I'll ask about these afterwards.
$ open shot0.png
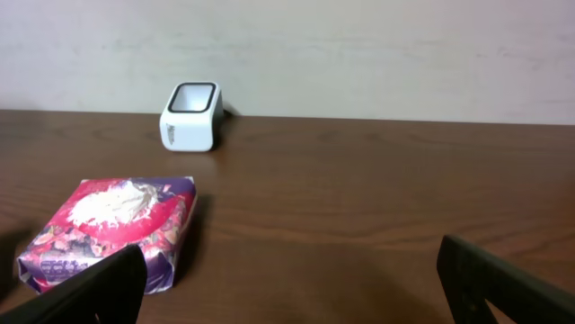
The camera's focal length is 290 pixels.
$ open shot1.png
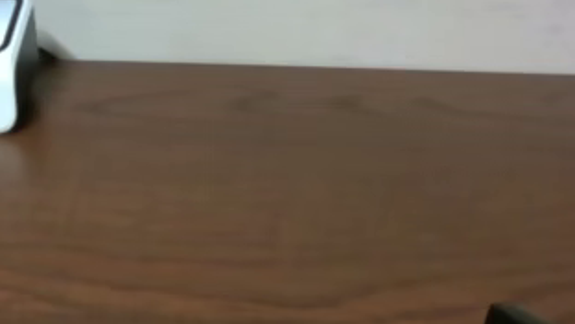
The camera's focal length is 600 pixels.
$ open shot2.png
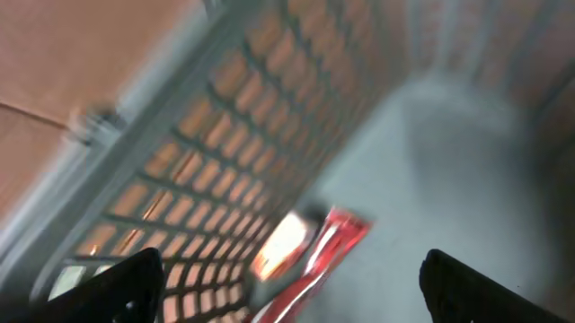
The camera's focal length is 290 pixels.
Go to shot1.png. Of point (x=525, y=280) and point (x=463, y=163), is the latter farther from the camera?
Yep.
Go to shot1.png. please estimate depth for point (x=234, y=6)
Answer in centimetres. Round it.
58 cm.
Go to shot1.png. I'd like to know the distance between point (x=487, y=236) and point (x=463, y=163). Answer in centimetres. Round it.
9 cm.
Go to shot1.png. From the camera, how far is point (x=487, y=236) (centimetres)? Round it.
41 cm.
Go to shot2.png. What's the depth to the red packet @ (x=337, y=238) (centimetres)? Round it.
32 cm.
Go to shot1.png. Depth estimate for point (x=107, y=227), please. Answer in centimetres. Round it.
37 cm.
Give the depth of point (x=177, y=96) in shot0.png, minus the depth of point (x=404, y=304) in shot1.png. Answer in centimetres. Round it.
16 cm.
